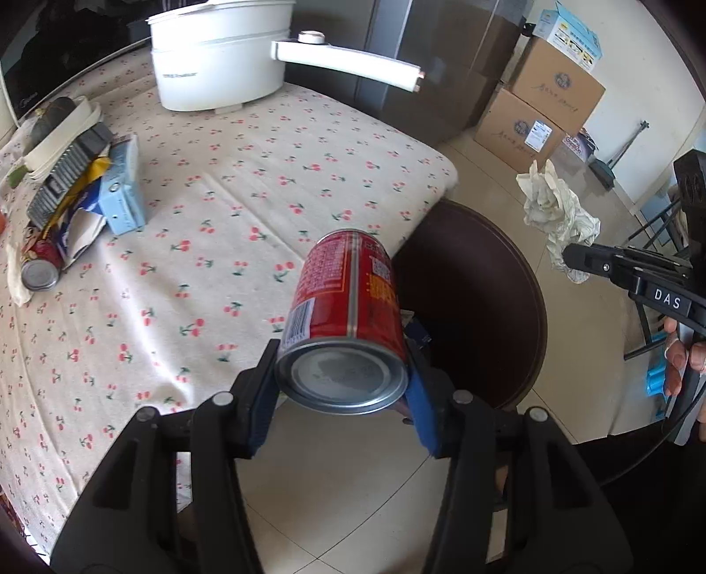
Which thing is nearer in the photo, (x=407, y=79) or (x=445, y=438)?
(x=445, y=438)

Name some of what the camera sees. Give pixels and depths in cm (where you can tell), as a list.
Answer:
- dark brown round bin (494, 309): 34.8 cm
- red drink can (349, 309): 9.5 cm
- cherry-print tablecloth (265, 177): 25.1 cm
- blue carton (122, 194): 16.1 cm
- paper (556, 212): 13.0 cm
- black ribbed tray (66, 177)

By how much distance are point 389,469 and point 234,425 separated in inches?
18.74

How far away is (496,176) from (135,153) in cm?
108.6

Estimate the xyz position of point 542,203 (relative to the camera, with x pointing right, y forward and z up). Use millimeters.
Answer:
(132, 137, 49)

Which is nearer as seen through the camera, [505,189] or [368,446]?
[368,446]

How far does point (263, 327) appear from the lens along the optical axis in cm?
17.3

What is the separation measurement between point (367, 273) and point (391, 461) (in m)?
0.464

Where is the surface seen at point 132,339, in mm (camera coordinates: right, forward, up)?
(-164, 163, -48)

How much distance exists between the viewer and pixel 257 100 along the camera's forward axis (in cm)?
34.7

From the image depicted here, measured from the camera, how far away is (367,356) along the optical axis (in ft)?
0.292

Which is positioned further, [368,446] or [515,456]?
[368,446]

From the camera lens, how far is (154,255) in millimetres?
187

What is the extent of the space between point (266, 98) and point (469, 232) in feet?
1.205

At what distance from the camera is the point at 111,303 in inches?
6.78

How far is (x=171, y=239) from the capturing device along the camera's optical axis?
0.649ft

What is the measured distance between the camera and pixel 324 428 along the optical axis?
0.429 meters

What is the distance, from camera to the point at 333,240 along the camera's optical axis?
13.5cm
